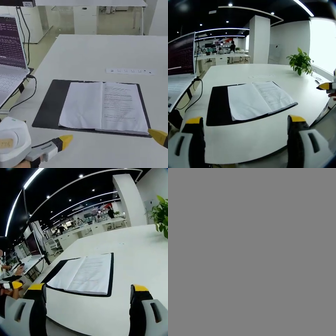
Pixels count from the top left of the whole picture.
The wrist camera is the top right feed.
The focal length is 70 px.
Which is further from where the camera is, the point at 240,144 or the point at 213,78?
the point at 213,78

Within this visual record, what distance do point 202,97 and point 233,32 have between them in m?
6.959

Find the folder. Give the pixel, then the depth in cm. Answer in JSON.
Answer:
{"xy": [218, 105], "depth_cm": 33.2}

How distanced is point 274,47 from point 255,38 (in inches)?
49.93

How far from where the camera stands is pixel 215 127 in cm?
22.3

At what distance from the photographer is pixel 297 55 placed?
82.7 centimetres

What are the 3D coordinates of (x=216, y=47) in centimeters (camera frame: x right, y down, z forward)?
(-239.4, -254.4, 414.2)

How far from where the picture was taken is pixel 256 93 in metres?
0.441

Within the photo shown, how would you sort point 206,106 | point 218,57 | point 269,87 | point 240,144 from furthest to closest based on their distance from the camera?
point 218,57 → point 269,87 → point 206,106 → point 240,144

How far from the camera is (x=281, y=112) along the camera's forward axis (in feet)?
1.064

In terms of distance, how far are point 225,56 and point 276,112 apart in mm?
2356

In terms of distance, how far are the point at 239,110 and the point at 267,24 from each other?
3441 millimetres

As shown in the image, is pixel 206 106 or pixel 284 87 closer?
pixel 206 106

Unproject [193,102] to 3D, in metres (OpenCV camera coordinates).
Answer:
(-0.321, 0.108, 0.306)

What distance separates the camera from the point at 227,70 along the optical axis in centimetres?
83.3

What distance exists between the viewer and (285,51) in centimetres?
271.8

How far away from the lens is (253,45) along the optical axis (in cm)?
264.2

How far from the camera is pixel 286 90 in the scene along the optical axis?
51.4 cm
